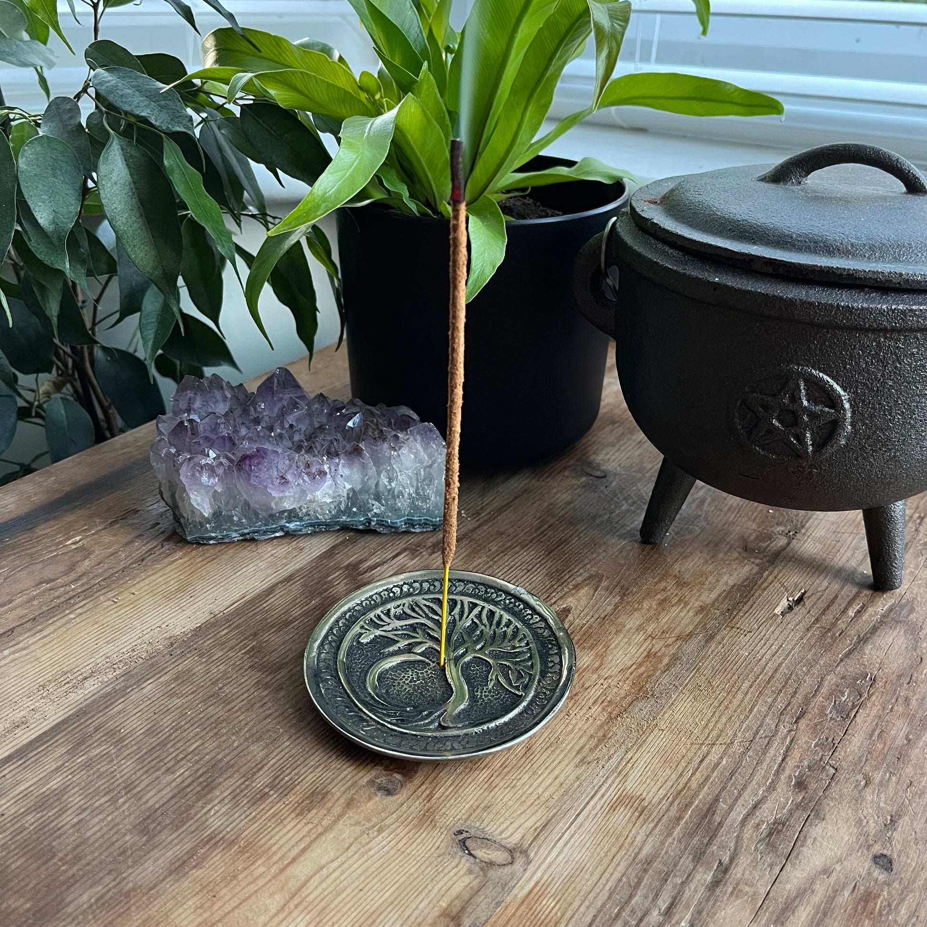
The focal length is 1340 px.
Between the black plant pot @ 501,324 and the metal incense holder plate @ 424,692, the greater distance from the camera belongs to the black plant pot.
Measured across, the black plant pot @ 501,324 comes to 0.14 metres.
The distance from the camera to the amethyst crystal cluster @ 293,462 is 0.61 metres.
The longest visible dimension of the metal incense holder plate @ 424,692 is 0.11 metres.
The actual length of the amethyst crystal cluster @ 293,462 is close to 0.14 metres.
